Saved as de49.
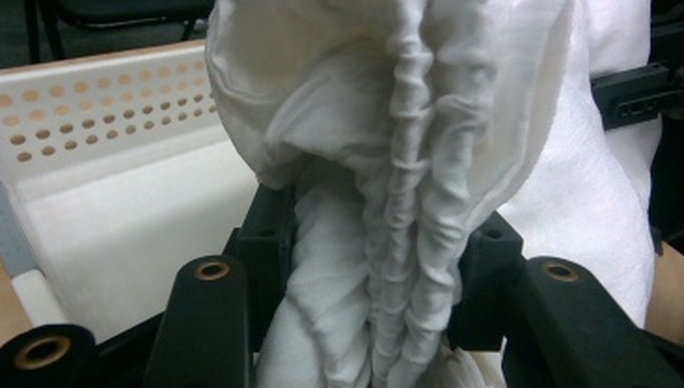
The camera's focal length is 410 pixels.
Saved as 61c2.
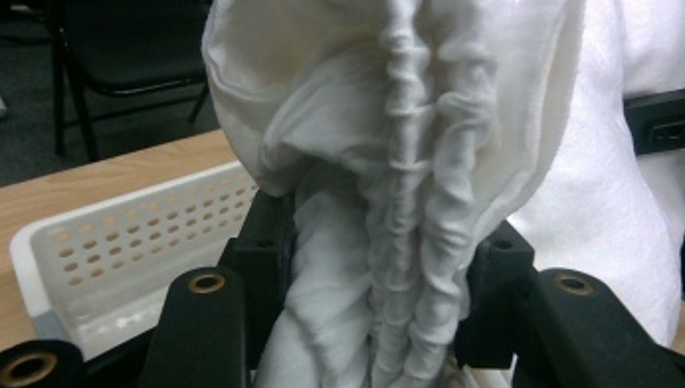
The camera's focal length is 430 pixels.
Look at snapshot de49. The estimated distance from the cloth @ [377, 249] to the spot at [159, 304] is 227mm.
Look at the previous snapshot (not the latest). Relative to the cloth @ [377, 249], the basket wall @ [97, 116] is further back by 215mm.
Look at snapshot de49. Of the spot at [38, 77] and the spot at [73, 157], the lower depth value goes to the spot at [38, 77].
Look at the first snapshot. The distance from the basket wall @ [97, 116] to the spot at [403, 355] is 304mm.
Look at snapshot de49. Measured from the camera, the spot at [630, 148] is 193mm away.
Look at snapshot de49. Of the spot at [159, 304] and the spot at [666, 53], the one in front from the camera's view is the spot at [666, 53].
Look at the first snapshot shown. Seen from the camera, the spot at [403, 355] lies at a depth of 79mm.
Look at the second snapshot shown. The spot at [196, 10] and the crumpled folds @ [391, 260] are 1196mm apart.
